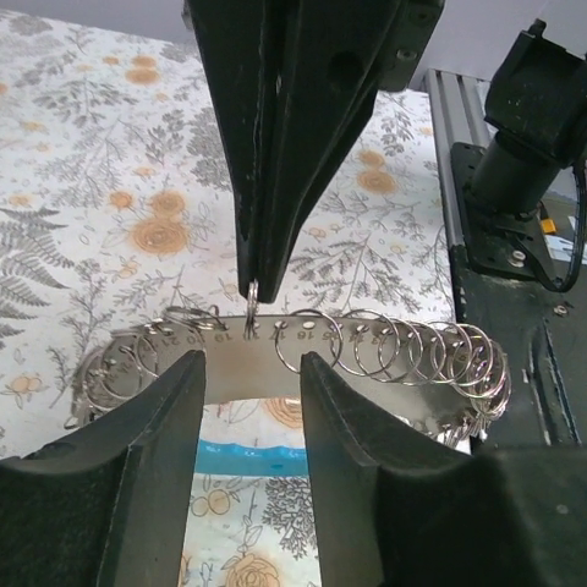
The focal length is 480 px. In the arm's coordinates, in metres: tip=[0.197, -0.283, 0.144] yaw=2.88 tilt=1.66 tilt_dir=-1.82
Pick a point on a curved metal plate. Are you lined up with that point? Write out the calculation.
Curved metal plate: at (235, 361)
Spot straight below the gripper: (225, 515)
Offset right in the picture ≈ -0.004 m
Offset up in the picture ≈ 0.014 m
Picture right, in the arm's axes = (cos(yaw), sin(yaw)) = (cos(2.88), sin(2.88)) = (-0.966, 0.259)
Picture up, in the arm's axes = (-sin(yaw), cos(yaw)) = (-0.259, -0.966)
Move = offset right · picture right + offset up · picture up = -0.004 · (-0.966, 0.259) + 0.014 · (-0.259, -0.966) = (0.000, -0.015) m
New position = tip + move = (0.197, -0.283) + (0.000, -0.015) = (0.197, -0.298) m
Distance to move = √(0.000² + (-0.015)²) = 0.015 m
Lined up (within 0.02 m)? 0.015 < 0.02, so yes
